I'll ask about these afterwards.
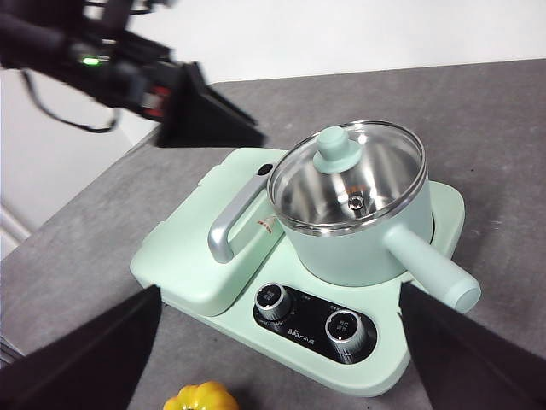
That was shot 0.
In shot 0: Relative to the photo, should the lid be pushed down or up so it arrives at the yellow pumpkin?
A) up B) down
B

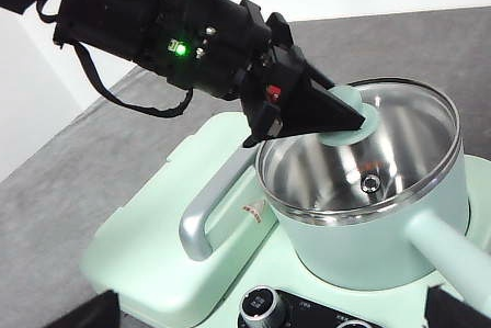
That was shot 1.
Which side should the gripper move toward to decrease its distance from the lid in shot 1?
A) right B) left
A

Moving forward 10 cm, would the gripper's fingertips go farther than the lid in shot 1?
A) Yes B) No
B

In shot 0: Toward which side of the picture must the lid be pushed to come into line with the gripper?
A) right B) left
B

